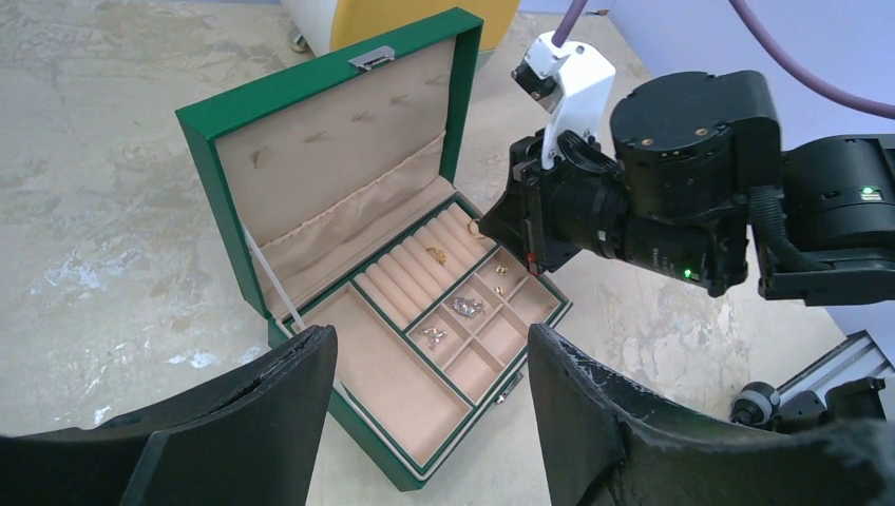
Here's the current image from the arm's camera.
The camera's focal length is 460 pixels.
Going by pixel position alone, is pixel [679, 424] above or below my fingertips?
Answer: below
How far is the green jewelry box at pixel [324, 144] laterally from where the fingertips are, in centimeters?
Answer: left by 8.1 centimeters
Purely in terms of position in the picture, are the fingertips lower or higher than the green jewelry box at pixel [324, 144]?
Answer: lower
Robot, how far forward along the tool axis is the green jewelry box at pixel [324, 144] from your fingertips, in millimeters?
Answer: roughly 185 millimeters
